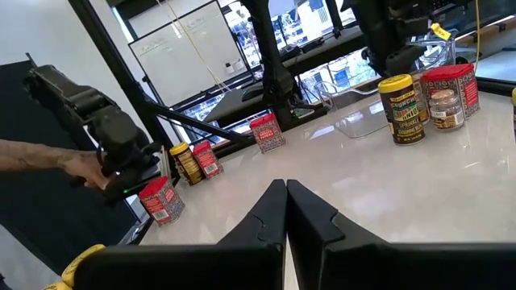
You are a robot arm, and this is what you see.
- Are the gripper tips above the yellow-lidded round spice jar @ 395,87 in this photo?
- No
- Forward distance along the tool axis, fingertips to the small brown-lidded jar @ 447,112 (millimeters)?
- ~301 mm
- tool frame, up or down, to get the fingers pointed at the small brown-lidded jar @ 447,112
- Down
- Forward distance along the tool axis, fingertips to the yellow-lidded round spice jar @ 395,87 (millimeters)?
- ~310 mm
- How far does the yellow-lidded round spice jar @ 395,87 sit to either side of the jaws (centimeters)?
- Right: 19.1 cm
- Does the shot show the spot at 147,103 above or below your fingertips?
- Above
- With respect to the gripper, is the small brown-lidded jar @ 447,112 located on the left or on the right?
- Right
